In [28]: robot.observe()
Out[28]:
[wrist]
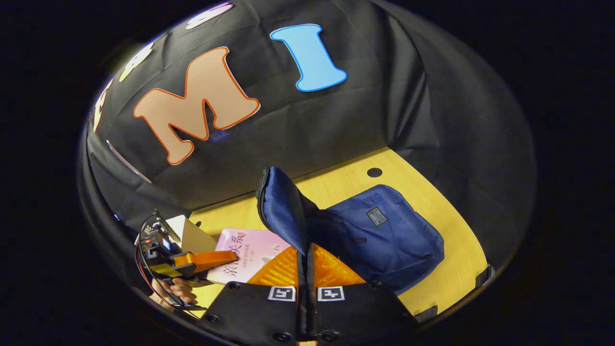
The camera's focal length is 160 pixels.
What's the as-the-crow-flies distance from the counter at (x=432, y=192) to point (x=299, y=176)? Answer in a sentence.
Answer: It's about 42.5 centimeters.
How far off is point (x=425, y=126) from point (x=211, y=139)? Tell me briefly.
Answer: Around 73.3 centimeters.
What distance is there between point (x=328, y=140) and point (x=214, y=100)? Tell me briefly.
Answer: roughly 34.6 centimeters
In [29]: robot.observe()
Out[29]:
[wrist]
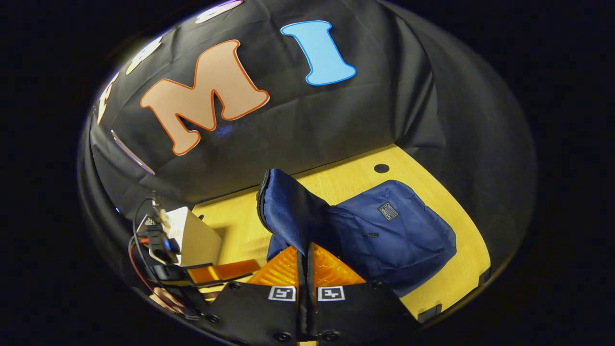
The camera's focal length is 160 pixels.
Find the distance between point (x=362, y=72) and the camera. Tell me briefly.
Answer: 31.2 centimeters, roughly.
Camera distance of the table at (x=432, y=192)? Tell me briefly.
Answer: Roughly 31.1 centimeters.
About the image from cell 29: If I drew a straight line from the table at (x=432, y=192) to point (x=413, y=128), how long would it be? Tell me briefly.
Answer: Just about 29.6 centimeters.
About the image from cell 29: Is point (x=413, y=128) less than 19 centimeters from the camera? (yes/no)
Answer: no
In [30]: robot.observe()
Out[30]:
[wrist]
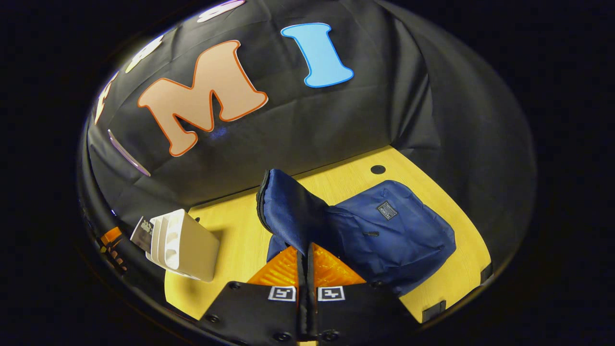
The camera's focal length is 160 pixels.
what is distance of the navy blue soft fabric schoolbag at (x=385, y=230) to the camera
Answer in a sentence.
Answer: I'd say 26.3 centimeters.
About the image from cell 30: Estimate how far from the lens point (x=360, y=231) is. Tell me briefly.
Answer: Maybe 28.1 centimeters.
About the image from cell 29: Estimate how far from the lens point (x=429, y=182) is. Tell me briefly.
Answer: Roughly 34.0 centimeters from the viewpoint.
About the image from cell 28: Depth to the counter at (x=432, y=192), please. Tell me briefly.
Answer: Estimated at 31.9 centimeters.
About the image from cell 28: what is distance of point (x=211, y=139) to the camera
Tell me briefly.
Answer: Looks like 34.5 centimeters.
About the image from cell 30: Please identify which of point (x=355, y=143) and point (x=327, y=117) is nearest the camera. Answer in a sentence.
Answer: I'd say point (x=327, y=117).
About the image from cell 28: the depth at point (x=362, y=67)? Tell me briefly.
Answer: Roughly 31.0 centimeters.
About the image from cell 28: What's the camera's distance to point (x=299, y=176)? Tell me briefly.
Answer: Close to 51.9 centimeters.
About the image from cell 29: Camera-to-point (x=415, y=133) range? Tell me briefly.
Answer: 46.1 centimeters, roughly.
